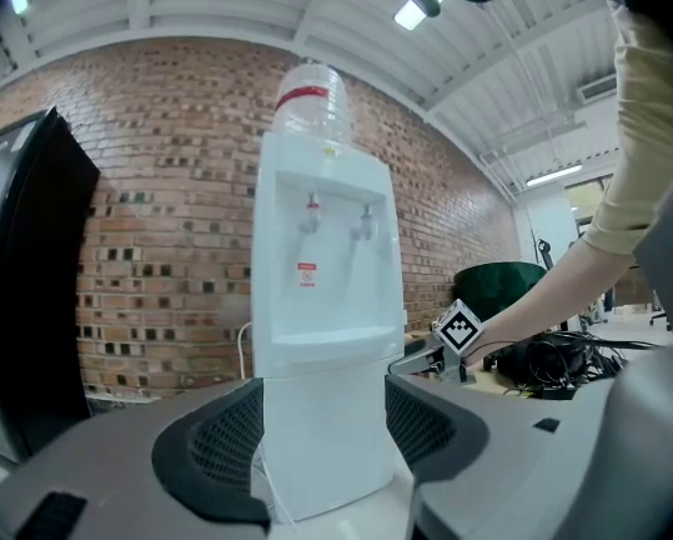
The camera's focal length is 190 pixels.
Input: What's the z-distance of point (172, 148) from the camera? Tell me briefly.
Output: 593 millimetres.
Input: How far is point (311, 116) from where the picture was taken? Tell me briefly.
Output: 428 millimetres, roughly.
Input: Estimate depth: point (172, 394). Tell me briefly.
Output: Somewhere near 477 millimetres.
Input: How far away from the viewer does point (488, 209) sit? Answer in a sentence.
Output: It's roughly 2320 millimetres from the lens.
Input: need distance point (172, 148) to point (488, 209)
Answer in a sentence.
Output: That's roughly 3420 millimetres.
Input: How far away does point (196, 374) sit from the point where this was shot? Answer in a sentence.
Output: It's 543 millimetres away.
